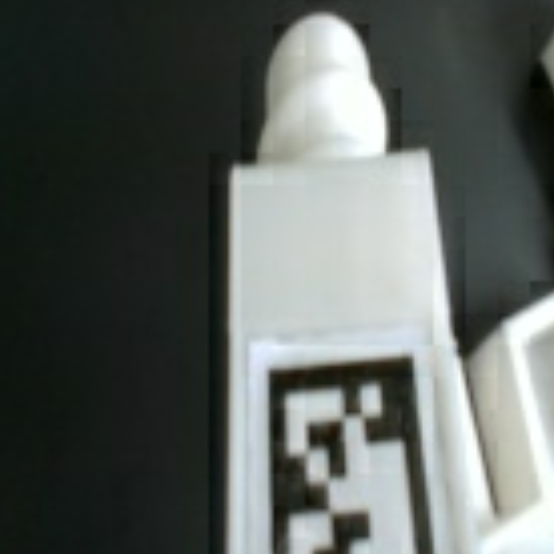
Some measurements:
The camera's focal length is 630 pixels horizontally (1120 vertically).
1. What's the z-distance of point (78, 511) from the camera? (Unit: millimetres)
193 millimetres
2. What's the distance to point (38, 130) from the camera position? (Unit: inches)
8.3 inches
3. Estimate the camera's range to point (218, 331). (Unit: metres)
0.206 metres
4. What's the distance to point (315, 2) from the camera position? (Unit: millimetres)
228 millimetres
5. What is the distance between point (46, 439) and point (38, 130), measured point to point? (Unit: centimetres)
5.7 centimetres
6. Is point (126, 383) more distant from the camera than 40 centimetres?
no
